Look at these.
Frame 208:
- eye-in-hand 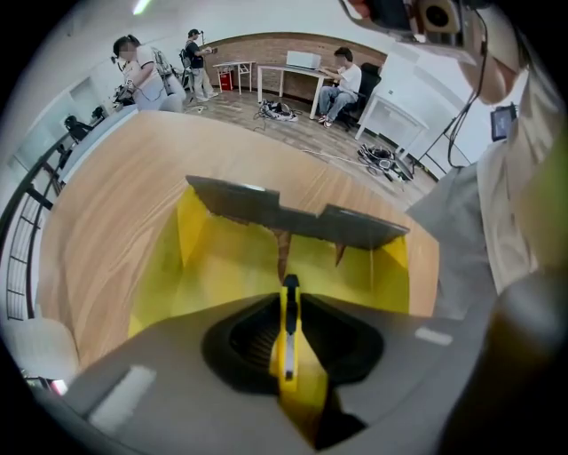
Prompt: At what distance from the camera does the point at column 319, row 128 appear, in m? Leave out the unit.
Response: 1.71

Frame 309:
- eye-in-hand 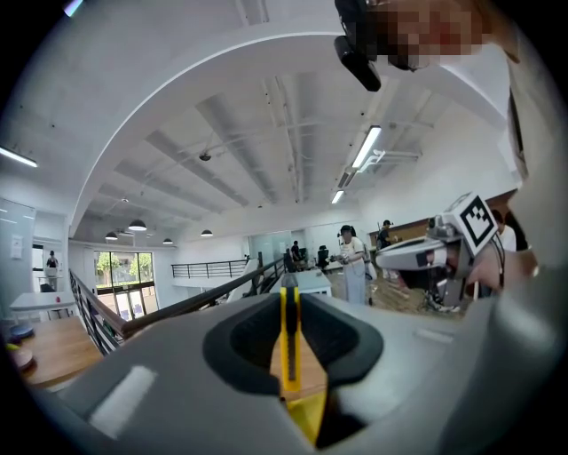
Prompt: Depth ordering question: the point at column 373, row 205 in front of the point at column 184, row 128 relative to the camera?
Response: Nope.

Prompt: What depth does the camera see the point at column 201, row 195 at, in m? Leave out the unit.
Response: 4.81

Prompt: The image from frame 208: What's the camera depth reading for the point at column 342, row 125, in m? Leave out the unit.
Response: 1.87

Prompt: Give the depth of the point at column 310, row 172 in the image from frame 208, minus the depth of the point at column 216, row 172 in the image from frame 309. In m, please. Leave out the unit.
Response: -3.50

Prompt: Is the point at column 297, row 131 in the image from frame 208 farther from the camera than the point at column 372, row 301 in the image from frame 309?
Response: Nope.

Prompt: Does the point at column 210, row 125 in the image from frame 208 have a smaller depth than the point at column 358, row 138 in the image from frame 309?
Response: Yep.

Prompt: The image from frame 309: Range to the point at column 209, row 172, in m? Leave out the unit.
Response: 3.60

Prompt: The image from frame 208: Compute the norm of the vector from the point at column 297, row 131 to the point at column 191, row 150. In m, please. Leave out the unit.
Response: 1.86

